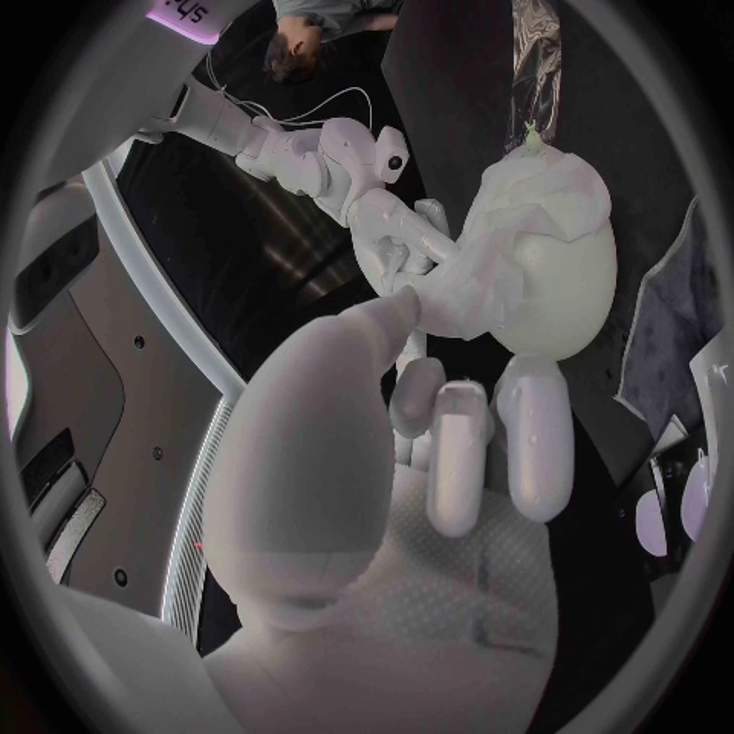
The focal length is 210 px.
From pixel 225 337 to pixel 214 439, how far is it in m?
0.555

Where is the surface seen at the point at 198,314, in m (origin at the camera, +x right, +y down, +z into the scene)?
(-1.163, -0.295, 1.095)

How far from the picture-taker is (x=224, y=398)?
120.5 cm

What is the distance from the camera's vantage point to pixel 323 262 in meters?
1.061

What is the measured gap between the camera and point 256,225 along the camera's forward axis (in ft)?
2.897

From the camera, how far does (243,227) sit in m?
0.873

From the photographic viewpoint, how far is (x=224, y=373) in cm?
123.8

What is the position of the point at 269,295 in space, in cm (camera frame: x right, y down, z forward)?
(-59.9, -34.5, 111.7)

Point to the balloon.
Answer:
[568,298]

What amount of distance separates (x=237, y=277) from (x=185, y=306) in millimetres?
451

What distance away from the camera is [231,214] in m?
0.822

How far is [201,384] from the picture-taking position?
3.476ft

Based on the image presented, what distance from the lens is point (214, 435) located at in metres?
1.097

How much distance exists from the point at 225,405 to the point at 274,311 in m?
0.629

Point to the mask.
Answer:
(497, 253)

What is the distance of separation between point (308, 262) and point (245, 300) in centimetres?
44.5
